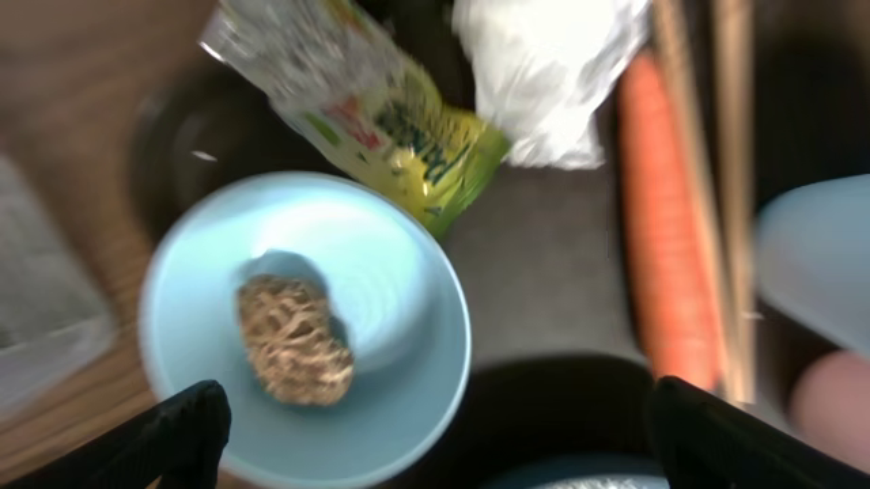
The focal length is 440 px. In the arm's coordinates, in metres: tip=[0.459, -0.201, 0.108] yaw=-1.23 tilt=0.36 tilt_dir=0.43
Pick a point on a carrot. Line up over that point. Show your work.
Carrot: at (672, 280)
Spot straight below the gripper: (442, 309)
Error right in the image ~ 0.091 m
Error up in the image ~ 0.013 m
Image right, in the arm's axes = (cos(yaw), sin(yaw)) = (cos(-1.23), sin(-1.23)) = (0.334, -0.942)
Image up, in the arm's axes = (-sin(yaw), cos(yaw)) = (0.942, 0.334)
Move = error right * image right + error up * image up = 0.091 * (0.334, -0.942) + 0.013 * (0.942, 0.334) = (0.043, -0.081) m
Goal = tip + move = (0.459, -0.201) + (0.043, -0.081) = (0.502, -0.282) m
Distance to move = sqrt(0.043**2 + (-0.081)**2) = 0.092 m
Lined up before the move (within 0.02 m)? 0.092 >= 0.02, so no
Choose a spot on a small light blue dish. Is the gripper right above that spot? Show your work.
Small light blue dish: at (297, 224)
Spot straight below the gripper: (442, 309)
Error right in the image ~ -0.063 m
Error up in the image ~ 0.032 m
Image right, in the arm's axes = (cos(yaw), sin(yaw)) = (cos(-1.23), sin(-1.23)) = (0.334, -0.942)
Image up, in the arm's axes = (-sin(yaw), cos(yaw)) = (0.942, 0.334)
Move = error right * image right + error up * image up = -0.063 * (0.334, -0.942) + 0.032 * (0.942, 0.334) = (0.009, 0.070) m
Goal = tip + move = (0.459, -0.201) + (0.009, 0.070) = (0.468, -0.131) m
Distance to move = sqrt(0.009**2 + 0.070**2) = 0.071 m
Lined up (within 0.02 m)? 0.071 >= 0.02, so no
